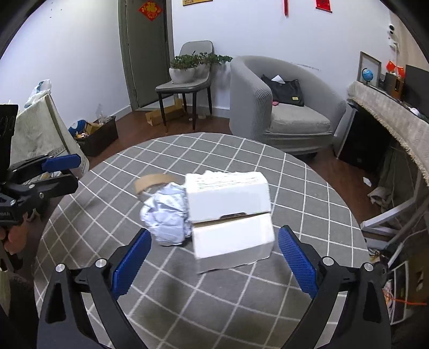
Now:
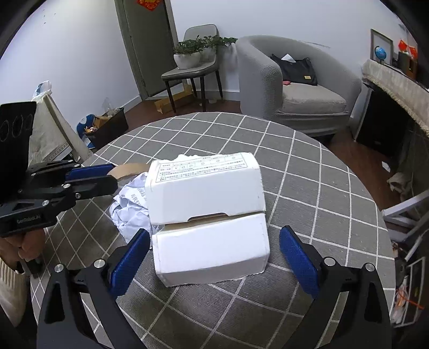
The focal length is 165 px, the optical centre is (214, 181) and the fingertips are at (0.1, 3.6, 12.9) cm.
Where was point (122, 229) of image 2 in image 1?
[156, 229]
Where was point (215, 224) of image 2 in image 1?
[237, 221]
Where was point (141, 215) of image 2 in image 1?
[175, 216]
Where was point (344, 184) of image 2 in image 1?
[325, 195]
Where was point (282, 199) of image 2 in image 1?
[277, 206]
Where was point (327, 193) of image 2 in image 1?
[311, 202]
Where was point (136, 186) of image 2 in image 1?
[167, 194]
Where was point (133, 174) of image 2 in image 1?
[160, 183]
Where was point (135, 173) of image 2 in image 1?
[162, 182]
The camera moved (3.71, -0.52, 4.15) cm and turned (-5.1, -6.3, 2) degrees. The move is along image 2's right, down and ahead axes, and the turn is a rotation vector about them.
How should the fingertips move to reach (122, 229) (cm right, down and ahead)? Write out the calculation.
In image 1: (156, 229)
Lens distortion: too large to triangulate
Depth by eye ≈ 11.8 cm
Right of the camera ≈ -7.6 cm
Down from the camera ≈ 4.1 cm
Offset = (right, down, depth) - fingertips = (-7.6, 4.1, 11.8) - (0.1, 3.6, 12.9) = (-7.7, 0.5, -1.1) cm
Is that point where the fingertips would close? no
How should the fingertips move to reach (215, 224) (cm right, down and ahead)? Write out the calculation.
In image 1: (237, 221)
Lens distortion: small
Without the rotation = (237, 221) rotated by (5.1, 6.3, -2) degrees = (256, 205)
Shift in x = 256 - 215 = 41 px
Pixels from centre = 256 - 214 = 42 px
Depth = (focal length * move right - pixels from centre * move ahead) / shift = (165 * 3.71 - 42 * 4.15) / 41 = (612.15 - 174.3) / 41 = 437.85 / 41 = 10.7 cm
Right of the camera = (x - centre x) * depth / focal length = (215 - 214) * 10.7 / 165 = 0.1 cm
Down from the camera = (y - centre y) * depth / focal length = (224 - 181) * 10.7 / 165 = 2.8 cm
Offset = (right, down, depth) - fingertips = (0.1, 2.8, 10.7) - (0.1, 3.6, 12.9) = (0.0, -0.8, -2.2) cm
Is that point where the fingertips would close? maybe
